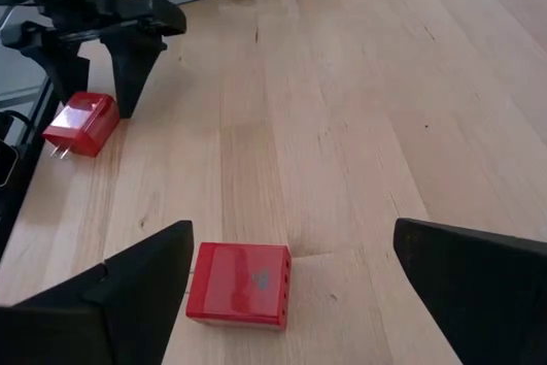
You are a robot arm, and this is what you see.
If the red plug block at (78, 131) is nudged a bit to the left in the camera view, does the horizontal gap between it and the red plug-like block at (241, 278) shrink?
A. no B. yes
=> A
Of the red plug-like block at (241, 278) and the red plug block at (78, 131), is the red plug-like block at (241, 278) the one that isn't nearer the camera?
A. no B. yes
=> A
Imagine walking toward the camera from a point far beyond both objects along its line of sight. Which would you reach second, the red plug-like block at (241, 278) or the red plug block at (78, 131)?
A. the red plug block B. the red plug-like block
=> B
